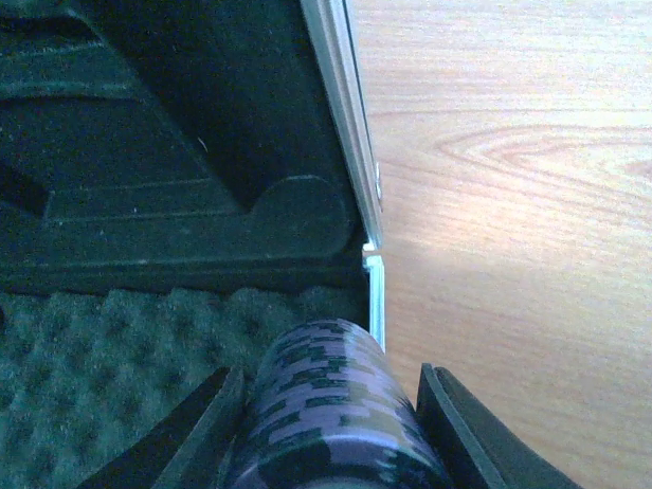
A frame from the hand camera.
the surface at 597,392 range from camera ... 15.9 cm
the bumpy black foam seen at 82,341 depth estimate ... 19.3 cm
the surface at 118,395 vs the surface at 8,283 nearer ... the surface at 118,395
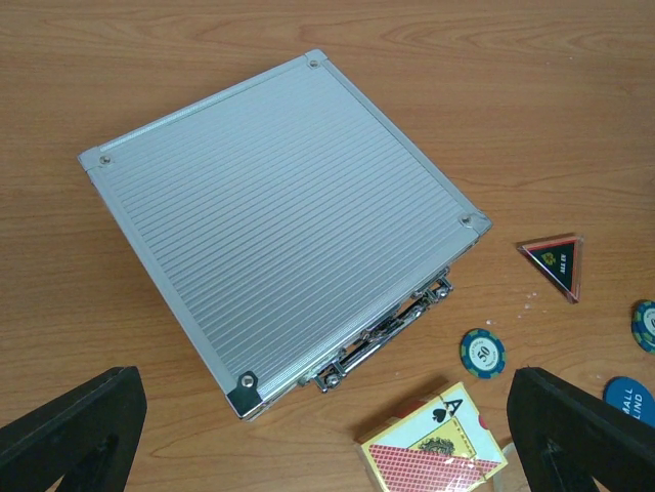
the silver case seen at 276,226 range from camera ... 25.5 cm
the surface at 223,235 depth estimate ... 24.9 cm
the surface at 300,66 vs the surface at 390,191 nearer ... the surface at 390,191
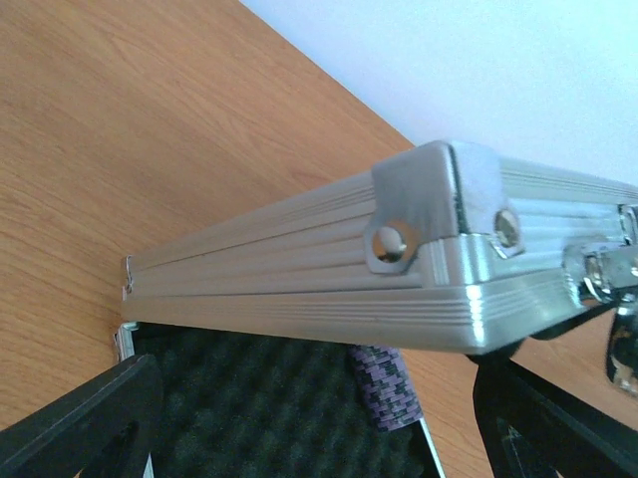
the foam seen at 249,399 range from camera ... 24.6 cm
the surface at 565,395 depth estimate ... 7.0 cm
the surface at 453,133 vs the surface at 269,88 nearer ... the surface at 269,88
